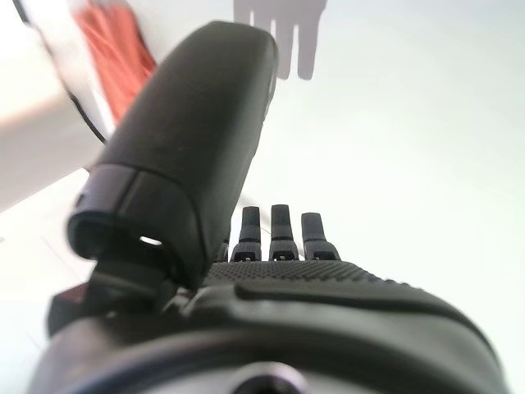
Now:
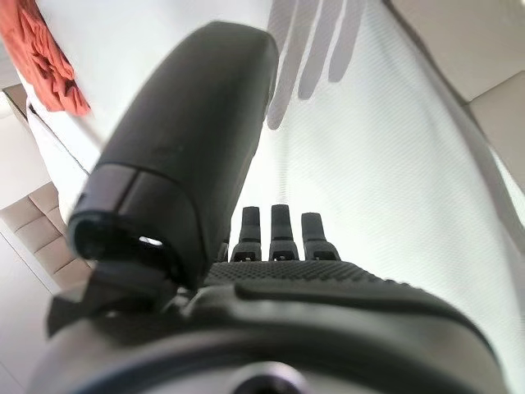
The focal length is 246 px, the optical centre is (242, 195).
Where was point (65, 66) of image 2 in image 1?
hidden
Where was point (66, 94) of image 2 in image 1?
hidden
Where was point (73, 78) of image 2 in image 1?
hidden
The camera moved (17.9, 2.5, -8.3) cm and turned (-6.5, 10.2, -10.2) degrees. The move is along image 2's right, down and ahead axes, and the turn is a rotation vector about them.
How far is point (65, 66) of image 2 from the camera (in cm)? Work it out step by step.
Match in image 1: hidden, so can't triangulate
Depth by eye: about 47.9 cm
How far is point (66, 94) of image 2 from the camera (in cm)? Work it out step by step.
Match in image 1: hidden, so can't triangulate
Depth by eye: about 49.5 cm
